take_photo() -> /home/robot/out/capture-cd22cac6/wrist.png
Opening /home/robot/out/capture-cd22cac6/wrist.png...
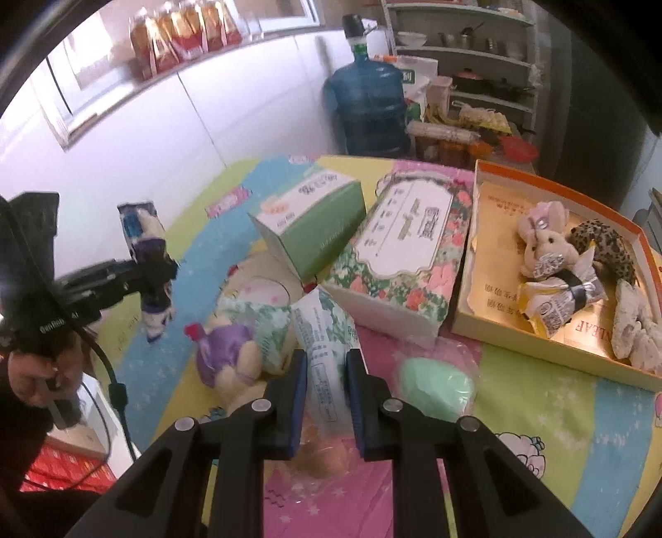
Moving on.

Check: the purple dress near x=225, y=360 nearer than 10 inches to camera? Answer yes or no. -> Yes.
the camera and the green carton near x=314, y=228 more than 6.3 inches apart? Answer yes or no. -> Yes.
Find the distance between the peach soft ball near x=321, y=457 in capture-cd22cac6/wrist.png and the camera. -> About 5.0 inches from the camera.
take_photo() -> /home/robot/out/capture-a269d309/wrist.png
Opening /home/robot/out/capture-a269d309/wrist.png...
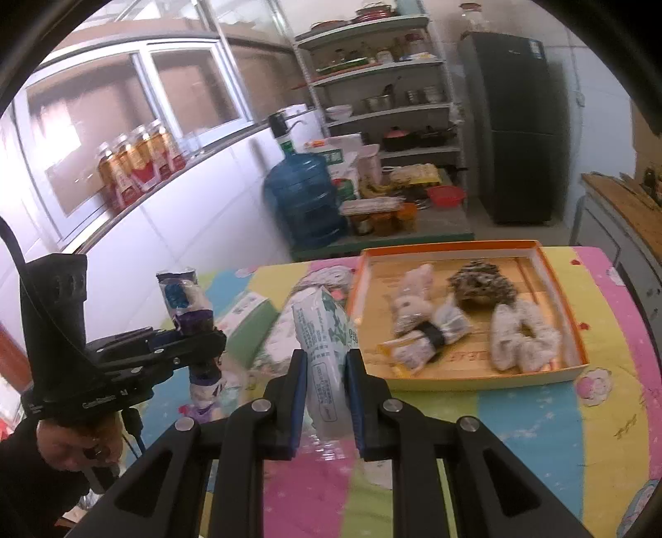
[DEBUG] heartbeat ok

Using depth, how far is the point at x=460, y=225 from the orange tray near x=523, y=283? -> Somewhere around 28.3 inches.
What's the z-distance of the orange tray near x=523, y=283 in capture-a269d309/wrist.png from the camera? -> It's roughly 11.3 inches from the lens.
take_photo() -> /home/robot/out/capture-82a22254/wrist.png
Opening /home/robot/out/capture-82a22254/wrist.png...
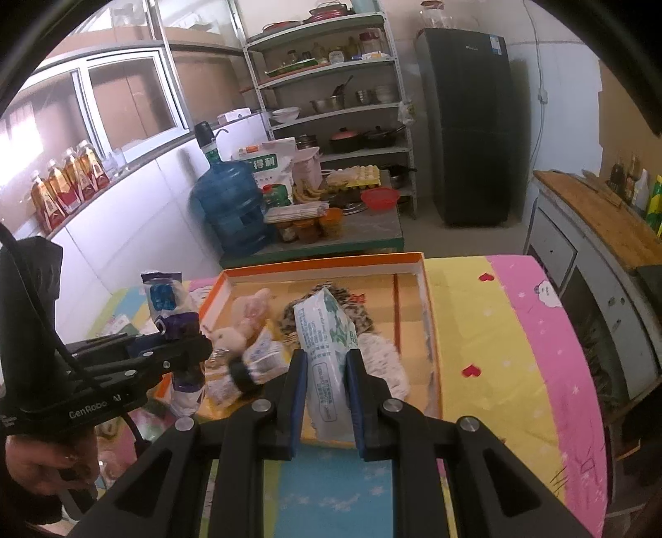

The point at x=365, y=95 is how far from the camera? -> Close to 59.8 inches.
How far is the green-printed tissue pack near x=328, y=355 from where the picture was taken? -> It's 4.5 inches away.
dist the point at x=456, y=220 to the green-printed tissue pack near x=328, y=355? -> Approximately 76.6 inches.
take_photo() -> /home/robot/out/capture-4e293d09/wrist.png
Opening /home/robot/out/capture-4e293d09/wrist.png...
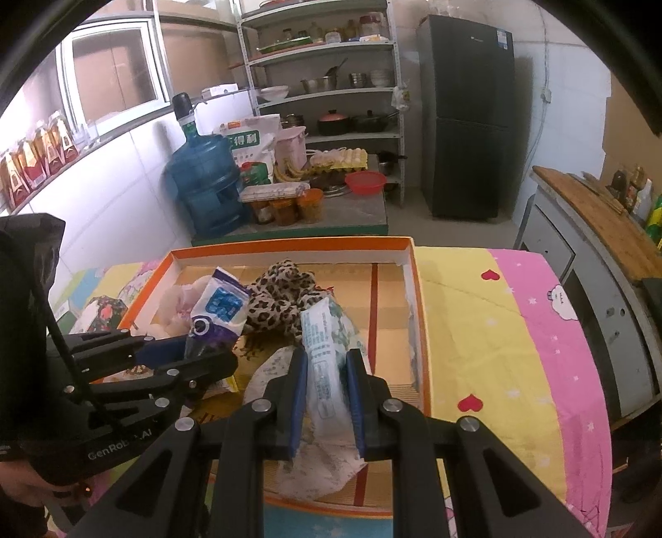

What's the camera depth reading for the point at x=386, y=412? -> Its depth is about 3.0 inches.
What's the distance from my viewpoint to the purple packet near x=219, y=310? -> The depth is 6.2 inches.
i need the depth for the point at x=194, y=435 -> Close to 2.4 inches.
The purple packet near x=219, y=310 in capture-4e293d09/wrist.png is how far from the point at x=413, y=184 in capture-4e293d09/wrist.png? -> Roughly 86.4 inches.
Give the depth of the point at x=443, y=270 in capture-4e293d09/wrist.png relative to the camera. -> Somewhere near 9.7 inches.
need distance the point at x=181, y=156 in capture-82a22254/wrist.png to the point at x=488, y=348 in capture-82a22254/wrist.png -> I get 45.7 inches.
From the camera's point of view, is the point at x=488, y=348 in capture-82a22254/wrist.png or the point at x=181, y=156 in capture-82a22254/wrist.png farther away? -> My answer is the point at x=181, y=156 in capture-82a22254/wrist.png.
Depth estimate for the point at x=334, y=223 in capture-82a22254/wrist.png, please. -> Somewhere near 36.8 inches.
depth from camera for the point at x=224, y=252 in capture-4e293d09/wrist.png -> The point at x=224, y=252 in capture-4e293d09/wrist.png sits about 11.1 inches away.
